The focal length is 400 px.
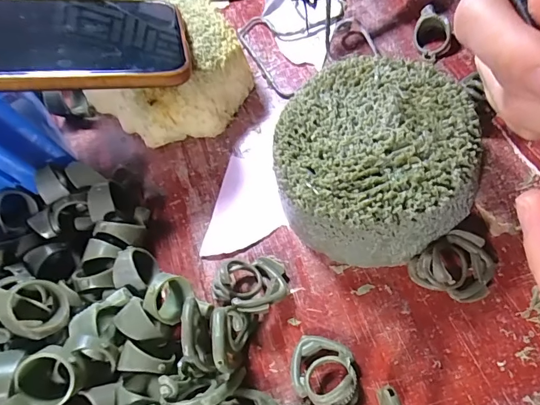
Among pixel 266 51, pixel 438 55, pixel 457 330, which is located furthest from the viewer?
pixel 266 51

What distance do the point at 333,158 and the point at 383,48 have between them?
0.125 metres

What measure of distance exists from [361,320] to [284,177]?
0.268ft

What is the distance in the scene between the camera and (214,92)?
260mm

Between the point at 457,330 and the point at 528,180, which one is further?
the point at 528,180

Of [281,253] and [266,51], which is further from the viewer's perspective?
[266,51]

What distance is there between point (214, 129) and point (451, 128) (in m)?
0.147

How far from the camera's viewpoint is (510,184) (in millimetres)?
207

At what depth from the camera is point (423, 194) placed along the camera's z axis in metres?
0.174

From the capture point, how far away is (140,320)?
206 millimetres

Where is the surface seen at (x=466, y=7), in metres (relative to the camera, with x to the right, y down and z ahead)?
(0.063, -0.062, 0.125)

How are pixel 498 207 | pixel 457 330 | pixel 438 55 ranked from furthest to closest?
pixel 438 55 → pixel 498 207 → pixel 457 330

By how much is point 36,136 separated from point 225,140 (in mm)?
108

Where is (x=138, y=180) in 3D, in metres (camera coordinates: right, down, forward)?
(-0.082, -0.013, 0.274)

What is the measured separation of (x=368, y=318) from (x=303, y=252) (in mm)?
51

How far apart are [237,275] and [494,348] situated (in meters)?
0.136

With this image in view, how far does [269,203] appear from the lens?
243 millimetres

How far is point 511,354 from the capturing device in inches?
6.72

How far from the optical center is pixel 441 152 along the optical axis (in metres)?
0.179

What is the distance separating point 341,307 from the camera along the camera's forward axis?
0.664 ft

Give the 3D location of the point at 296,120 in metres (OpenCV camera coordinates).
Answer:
(0.014, -0.041, 0.208)

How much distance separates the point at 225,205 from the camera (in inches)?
9.76

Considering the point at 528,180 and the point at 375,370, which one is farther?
the point at 528,180
